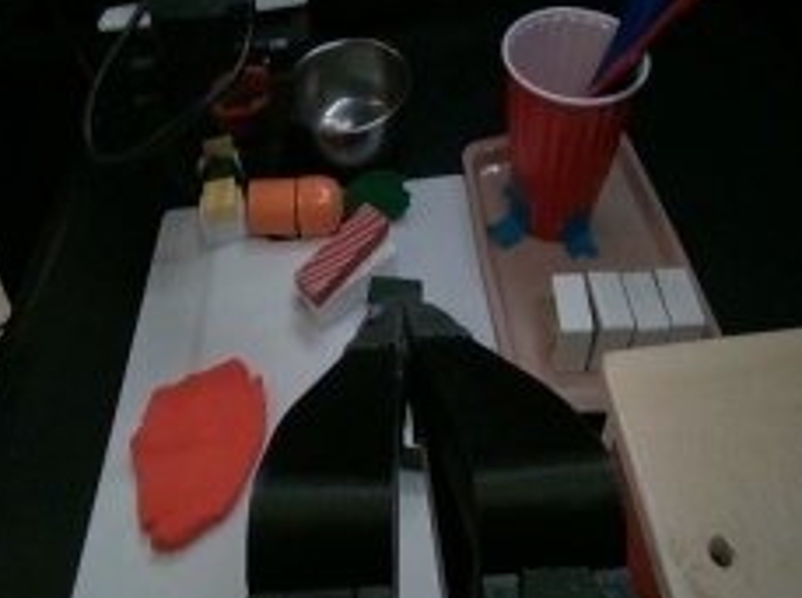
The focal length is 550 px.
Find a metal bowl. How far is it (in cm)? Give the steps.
Location: (355, 85)
Endpoints: (318, 149), (370, 38)
Apparent size = sqrt((370 - 318)**2 + (149 - 38)**2) = 123 px
Physical size ~ 11.7 cm
Depth = focal length * physical size / apparent size = 550 * 11.7 / 123 = 52.3 cm
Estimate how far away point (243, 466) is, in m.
0.335
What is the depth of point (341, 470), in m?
0.076
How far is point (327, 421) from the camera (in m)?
0.087
